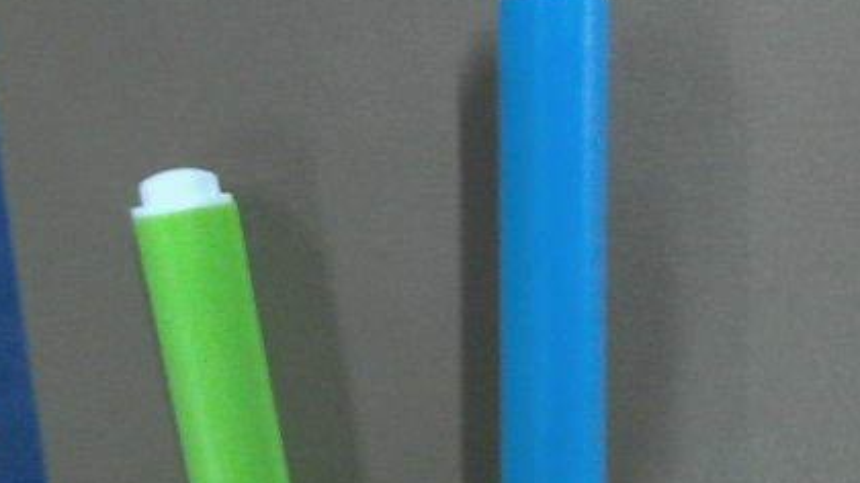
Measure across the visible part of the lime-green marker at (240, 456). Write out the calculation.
Real size ≈ 1.5 cm
Opposite edges: (187, 467), (281, 448)
Size in the image = √((281 − 187)² + (467 − 448)²) = 96 px
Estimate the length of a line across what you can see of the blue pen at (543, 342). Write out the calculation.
Real size ≈ 1.4 cm
Opposite edges: (502, 342), (603, 342)
Size in the image = 603 − 502 = 101 px
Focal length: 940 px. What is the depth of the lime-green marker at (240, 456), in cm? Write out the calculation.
Depth = focal length × real size / size in the image = 940 × 1.5 / 96 = 14.7 cm
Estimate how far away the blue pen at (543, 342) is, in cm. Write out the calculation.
Depth = focal length × real size / size in the image = 940 × 1.4 / 101 = 13.0 cm
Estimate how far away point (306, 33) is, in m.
0.15
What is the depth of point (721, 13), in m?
0.16
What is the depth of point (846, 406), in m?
0.16
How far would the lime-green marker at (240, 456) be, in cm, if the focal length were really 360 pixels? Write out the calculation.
Depth = focal length × real size / size in the image = 360 × 1.5 / 96 = 5.6 cm
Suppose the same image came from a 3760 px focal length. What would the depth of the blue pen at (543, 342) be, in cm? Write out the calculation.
Depth = focal length × real size / size in the image = 3760 × 1.4 / 101 = 52.1 cm
